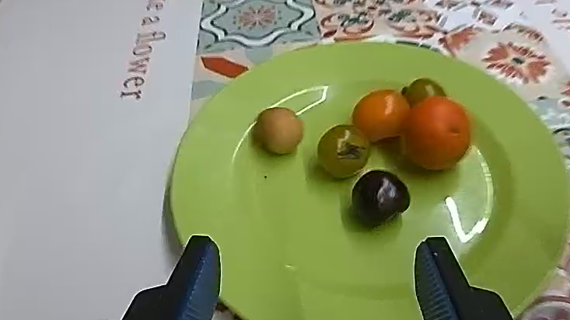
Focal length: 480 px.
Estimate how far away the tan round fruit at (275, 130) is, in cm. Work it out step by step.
Physical size ≈ 2.8 cm
Opposite edges: (253, 130), (302, 130)
Apparent size = 302 - 253 = 49 px
Distance from the camera = focal length × physical size / apparent size = 480 × 2.8 / 49 = 27.4 cm
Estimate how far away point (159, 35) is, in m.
0.387
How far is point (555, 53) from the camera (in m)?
0.361
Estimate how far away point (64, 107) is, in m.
0.323
